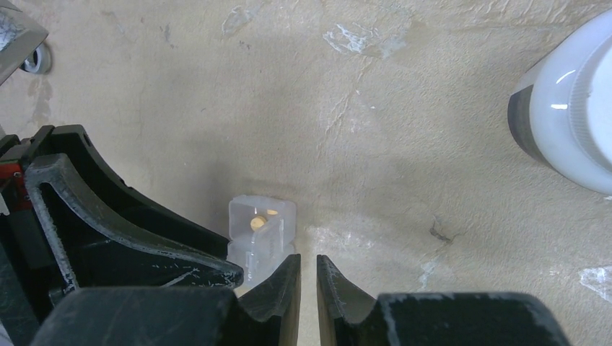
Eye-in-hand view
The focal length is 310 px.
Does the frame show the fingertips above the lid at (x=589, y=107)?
No.

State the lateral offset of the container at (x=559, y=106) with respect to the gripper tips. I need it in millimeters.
Around 65mm to the right.

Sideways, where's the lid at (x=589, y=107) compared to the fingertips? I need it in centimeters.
Maybe 6.0cm to the right.

